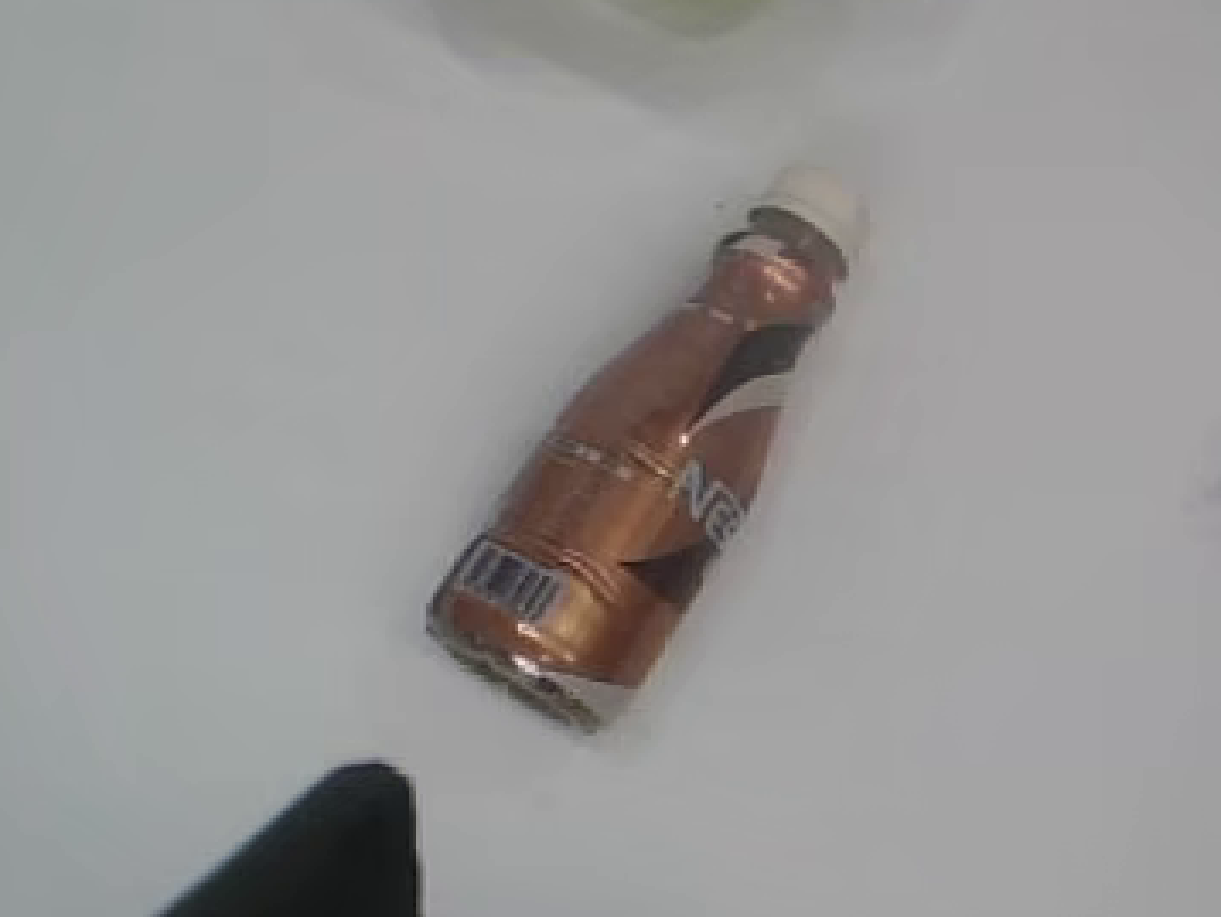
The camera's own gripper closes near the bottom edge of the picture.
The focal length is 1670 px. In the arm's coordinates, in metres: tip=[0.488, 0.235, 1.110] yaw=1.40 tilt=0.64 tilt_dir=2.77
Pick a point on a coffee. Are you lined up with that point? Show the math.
Coffee: pixel (649, 472)
Going straight down, the gripper lands at: (637, 885)
Offset right in the picture ≈ -0.003 m
Offset up in the picture ≈ 0.101 m
Picture right, in the arm's axes = (cos(yaw), sin(yaw)) = (cos(1.40), sin(1.40)) = (0.170, 0.985)
Picture up, in the arm's axes = (-sin(yaw), cos(yaw)) = (-0.985, 0.170)
Move = offset right · picture right + offset up · picture up = -0.003 · (0.170, 0.985) + 0.101 · (-0.985, 0.170) = (-0.100, 0.014) m
Target = tip + move = (0.488, 0.235) + (-0.100, 0.014) = (0.388, 0.249) m
Distance to move = √((-0.100)² + 0.014²) = 0.101 m
Lined up (within 0.02 m)? 0.101 ≥ 0.02, so no
